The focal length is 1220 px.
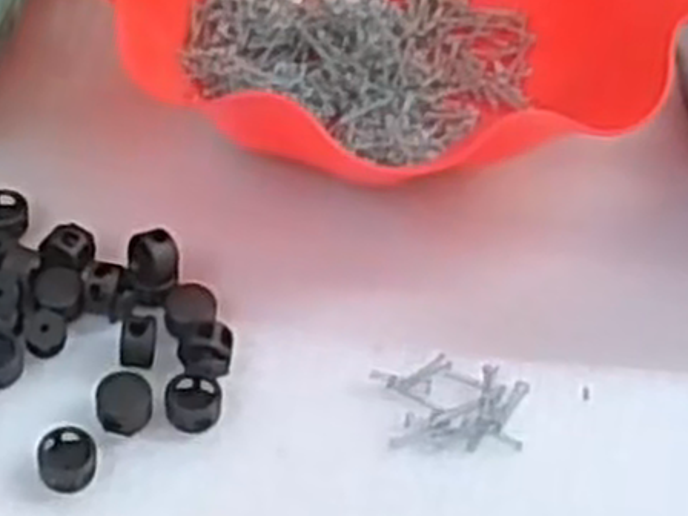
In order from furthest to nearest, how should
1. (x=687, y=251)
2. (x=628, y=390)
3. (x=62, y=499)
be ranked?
(x=687, y=251) → (x=628, y=390) → (x=62, y=499)

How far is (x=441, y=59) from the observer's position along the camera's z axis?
491mm

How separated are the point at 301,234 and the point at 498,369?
0.278 ft

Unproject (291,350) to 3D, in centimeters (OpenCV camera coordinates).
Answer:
(-1.7, 2.9, 39.5)

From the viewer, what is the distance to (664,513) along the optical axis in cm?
37.3

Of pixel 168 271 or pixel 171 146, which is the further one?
pixel 171 146

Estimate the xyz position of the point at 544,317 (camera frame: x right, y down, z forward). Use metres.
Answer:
(0.066, 0.019, 0.421)

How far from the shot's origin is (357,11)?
474mm

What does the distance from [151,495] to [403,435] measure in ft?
0.257

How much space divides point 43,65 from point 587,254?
219 mm

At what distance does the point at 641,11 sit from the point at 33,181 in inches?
9.22

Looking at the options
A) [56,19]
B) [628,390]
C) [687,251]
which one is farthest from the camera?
[56,19]

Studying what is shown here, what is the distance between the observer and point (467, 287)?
0.426m

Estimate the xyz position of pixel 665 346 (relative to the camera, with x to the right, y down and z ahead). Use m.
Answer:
(0.104, 0.028, 0.418)

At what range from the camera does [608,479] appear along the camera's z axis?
37.8cm

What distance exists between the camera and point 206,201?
0.437m

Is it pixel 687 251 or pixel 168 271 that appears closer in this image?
pixel 168 271

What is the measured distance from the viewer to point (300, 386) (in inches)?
15.24

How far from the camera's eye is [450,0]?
1.686 ft

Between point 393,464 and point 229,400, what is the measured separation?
53 millimetres

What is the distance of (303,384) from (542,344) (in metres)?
0.082

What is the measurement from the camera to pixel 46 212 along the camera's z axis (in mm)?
419
